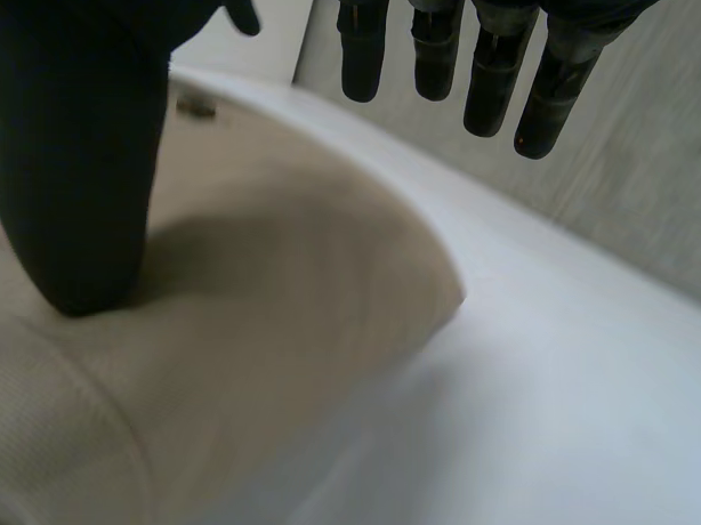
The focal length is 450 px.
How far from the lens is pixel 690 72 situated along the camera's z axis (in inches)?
18.96

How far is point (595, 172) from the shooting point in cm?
55.5

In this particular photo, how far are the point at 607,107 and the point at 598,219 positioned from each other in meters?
0.13

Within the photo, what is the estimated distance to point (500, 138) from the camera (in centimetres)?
63.0

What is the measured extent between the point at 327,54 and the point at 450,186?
38.4cm

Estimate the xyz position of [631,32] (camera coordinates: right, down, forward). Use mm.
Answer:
(323, -264, 511)

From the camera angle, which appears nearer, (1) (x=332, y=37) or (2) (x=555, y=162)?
(2) (x=555, y=162)

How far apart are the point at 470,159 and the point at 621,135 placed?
19.6cm

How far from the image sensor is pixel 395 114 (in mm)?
747

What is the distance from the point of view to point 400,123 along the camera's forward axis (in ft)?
2.43

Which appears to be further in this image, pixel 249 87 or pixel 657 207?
pixel 249 87

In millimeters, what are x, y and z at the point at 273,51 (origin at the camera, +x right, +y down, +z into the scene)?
(-142, -388, 819)

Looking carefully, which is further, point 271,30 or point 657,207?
point 271,30

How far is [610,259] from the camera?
21.64 inches

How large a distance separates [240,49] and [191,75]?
11.6cm

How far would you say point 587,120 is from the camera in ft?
1.82

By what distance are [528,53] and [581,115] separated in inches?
4.50

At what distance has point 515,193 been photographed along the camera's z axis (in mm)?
627

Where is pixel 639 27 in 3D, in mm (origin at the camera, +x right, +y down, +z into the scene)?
(328, -266, 506)

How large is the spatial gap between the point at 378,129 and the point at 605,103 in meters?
0.35

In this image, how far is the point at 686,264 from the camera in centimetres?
50.4
